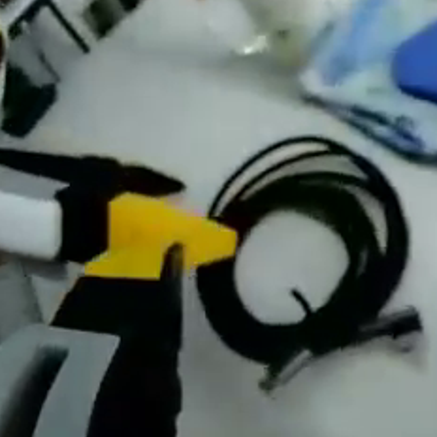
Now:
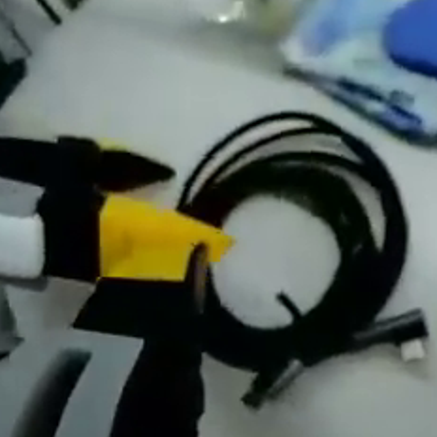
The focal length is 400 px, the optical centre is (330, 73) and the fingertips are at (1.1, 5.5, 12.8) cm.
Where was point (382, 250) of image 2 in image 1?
[385, 255]
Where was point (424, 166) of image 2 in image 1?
[425, 182]
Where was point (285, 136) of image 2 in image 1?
[303, 158]
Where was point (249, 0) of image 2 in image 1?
[270, 35]
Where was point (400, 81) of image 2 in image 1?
[406, 108]
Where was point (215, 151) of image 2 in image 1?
[240, 172]
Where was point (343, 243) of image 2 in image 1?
[351, 250]
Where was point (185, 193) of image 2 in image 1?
[213, 207]
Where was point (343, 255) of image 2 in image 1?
[351, 259]
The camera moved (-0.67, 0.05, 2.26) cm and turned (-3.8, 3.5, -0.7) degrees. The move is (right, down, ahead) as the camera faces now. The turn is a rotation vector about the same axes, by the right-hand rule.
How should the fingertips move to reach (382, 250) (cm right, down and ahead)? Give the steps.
Same point in image 1: (385, 255)
Lens distortion: too large to triangulate
Estimated depth ~ 13.3 cm
Right of the camera ~ 1.8 cm
Down from the camera ~ 6.4 cm
Offset = (right, down, depth) - fingertips = (1.8, 6.4, 13.3) - (1.1, 5.5, 12.8) = (0.7, 0.9, 0.5) cm
If I closed now, would that point be between the fingertips? maybe
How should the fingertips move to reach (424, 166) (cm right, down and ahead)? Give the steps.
Same point in image 1: (425, 182)
Lens distortion: small
With the camera's turn undone = (425, 182) rotated by (3.8, -3.5, 0.7) degrees = (397, 154)
Disparity in x = 397 - 424 = -27 px
Pixels from centre = 397 - 330 = 67 px
Depth = (focal length * move right - pixels from centre * move ahead) / disparity = (400 * (-0.67) - 67 * 2.26) / (-27) = (-268 - 151.42) / (-27) = -419.42 / (-27) = 15.5 cm
Right of the camera ~ 3.8 cm
Down from the camera ~ 3.7 cm
Offset = (right, down, depth) - fingertips = (3.8, 3.7, 15.5) - (1.1, 5.5, 12.8) = (2.7, -1.8, 2.7) cm
If I closed now, would that point be between the fingertips? no
